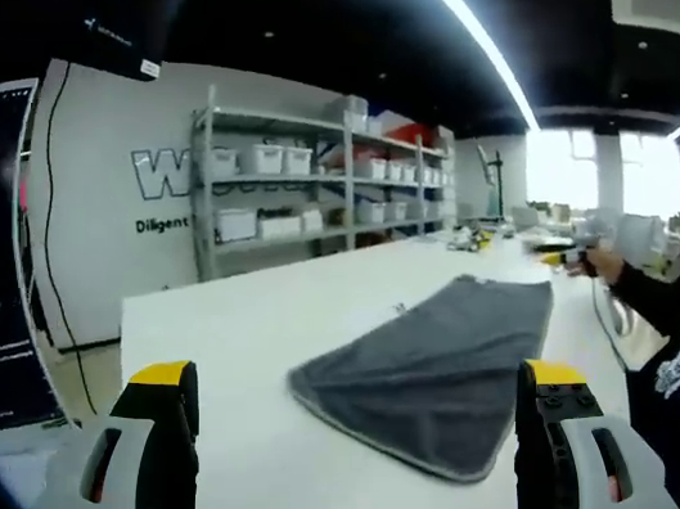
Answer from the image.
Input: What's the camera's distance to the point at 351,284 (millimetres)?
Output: 876 mm
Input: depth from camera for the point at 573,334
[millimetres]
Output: 396 mm
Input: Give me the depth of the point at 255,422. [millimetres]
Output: 294 mm
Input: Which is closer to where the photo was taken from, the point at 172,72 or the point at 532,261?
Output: The point at 532,261
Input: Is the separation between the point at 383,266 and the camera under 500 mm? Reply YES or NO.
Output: NO
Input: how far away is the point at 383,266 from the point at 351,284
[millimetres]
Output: 267 mm
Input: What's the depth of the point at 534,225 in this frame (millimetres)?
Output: 2531 mm
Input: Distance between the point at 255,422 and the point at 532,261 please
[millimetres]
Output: 1230 mm
